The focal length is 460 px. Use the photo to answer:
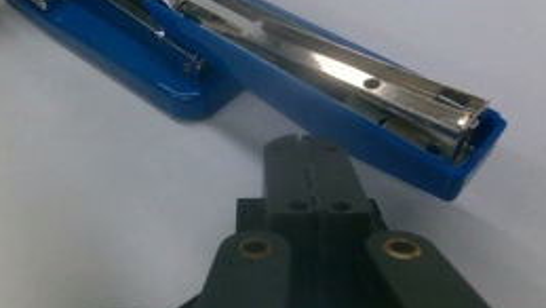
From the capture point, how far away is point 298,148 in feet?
0.32

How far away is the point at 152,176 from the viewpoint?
0.477 ft

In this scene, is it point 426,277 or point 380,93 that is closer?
point 426,277

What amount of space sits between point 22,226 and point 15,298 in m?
0.02

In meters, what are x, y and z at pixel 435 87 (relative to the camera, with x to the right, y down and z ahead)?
(0.040, -0.016, 0.113)

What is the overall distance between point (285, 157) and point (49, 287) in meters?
0.08

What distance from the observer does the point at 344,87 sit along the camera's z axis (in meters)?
0.12

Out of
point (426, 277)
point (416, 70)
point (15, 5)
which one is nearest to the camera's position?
point (426, 277)

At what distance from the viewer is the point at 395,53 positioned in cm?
18.1

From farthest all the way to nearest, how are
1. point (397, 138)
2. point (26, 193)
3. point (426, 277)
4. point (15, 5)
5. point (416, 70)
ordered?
point (15, 5), point (416, 70), point (26, 193), point (397, 138), point (426, 277)

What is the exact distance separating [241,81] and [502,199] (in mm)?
86

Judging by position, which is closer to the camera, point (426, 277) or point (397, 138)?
point (426, 277)

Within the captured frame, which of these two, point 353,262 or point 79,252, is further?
point 79,252

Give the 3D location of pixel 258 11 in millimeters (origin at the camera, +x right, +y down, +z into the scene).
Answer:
(-5, -45, 144)

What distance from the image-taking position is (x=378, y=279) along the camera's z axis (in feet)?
0.21

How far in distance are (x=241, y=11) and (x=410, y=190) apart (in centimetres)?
7.7

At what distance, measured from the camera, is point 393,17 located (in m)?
0.20

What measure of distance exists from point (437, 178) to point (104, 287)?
0.297 feet

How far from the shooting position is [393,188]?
0.464 feet

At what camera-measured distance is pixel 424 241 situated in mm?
71

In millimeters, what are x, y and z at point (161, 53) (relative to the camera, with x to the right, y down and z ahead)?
(-40, -36, 161)

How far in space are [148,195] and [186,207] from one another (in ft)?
0.04

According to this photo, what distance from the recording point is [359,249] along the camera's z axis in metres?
0.07
